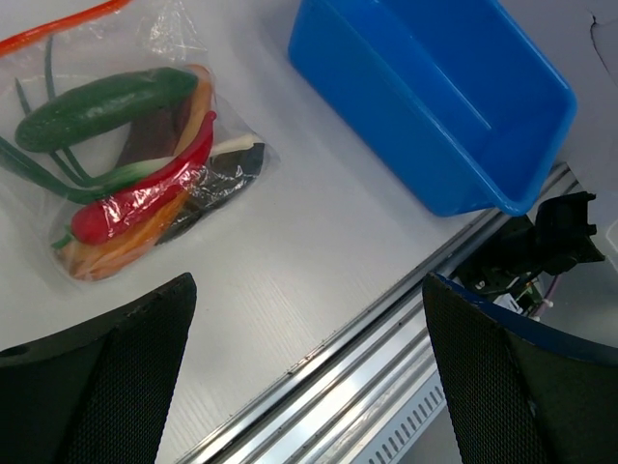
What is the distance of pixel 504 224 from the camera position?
60.7cm

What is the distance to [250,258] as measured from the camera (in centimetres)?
41.3

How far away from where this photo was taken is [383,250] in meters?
0.49

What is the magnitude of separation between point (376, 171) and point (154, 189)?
0.31 metres

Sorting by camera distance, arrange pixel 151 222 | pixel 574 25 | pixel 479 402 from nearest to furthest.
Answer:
pixel 479 402 < pixel 151 222 < pixel 574 25

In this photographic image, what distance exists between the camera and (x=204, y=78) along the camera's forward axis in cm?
39.9

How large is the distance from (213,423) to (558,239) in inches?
17.58

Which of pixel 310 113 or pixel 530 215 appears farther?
pixel 530 215

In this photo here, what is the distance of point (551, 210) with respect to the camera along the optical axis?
1.598 ft

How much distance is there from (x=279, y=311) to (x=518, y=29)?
0.55m

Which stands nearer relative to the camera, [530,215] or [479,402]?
[479,402]

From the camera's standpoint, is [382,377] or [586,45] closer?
[382,377]

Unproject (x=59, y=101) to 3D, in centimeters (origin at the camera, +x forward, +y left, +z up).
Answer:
(32.2, 21.8, 11.5)

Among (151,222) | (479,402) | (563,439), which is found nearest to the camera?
(563,439)

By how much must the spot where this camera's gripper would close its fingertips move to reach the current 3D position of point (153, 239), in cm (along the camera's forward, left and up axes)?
(17.2, 13.4, 1.4)

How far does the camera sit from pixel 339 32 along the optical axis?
0.42 m

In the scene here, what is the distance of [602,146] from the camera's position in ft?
2.22

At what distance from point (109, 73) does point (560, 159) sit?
783mm

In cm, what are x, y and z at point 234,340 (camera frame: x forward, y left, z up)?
(38.2, 7.9, -10.7)

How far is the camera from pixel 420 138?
45.7cm

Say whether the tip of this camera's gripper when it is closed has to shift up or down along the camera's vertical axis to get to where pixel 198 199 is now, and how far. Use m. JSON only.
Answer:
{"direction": "up", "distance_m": 0.050}

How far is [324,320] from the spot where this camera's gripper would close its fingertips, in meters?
0.29

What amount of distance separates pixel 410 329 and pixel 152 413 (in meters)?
0.41

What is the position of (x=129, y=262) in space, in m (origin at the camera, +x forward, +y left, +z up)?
(0.327, 0.159, -0.024)

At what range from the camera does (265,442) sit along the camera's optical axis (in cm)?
36.6

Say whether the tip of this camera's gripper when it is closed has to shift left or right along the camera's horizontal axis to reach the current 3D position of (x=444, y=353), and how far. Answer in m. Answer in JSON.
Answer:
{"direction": "right", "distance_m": 0.047}

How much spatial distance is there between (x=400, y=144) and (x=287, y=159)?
0.15m
